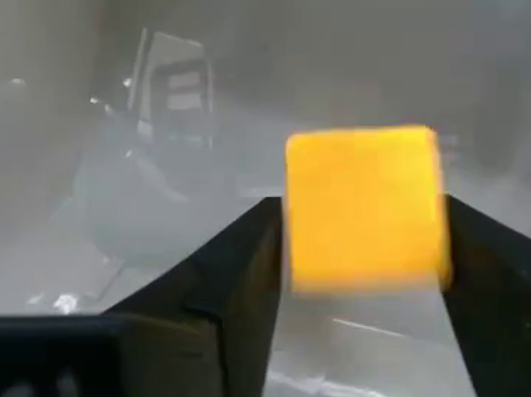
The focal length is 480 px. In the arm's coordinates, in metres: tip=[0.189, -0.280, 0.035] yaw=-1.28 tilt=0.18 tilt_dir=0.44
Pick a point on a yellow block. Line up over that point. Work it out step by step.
Yellow block: at (365, 205)
Spot straight below the gripper: (363, 214)
Error right in the image ≈ -0.001 m
Error up in the image ≈ 0.010 m
Image right, in the arm's axes = (cos(yaw), sin(yaw)) = (cos(-1.28), sin(-1.28)) = (0.287, -0.958)
Image up, in the arm's axes = (-sin(yaw), cos(yaw)) = (0.958, 0.287)
Move = error right * image right + error up * image up = -0.001 * (0.287, -0.958) + 0.010 * (0.958, 0.287) = (0.009, 0.004) m
Target = tip + move = (0.189, -0.280) + (0.009, 0.004) = (0.198, -0.276) m
Length of the move = sqrt(0.009^2 + 0.004^2) = 0.010 m
Lined up to begin with (within 0.02 m)? 0.010 < 0.02, so yes
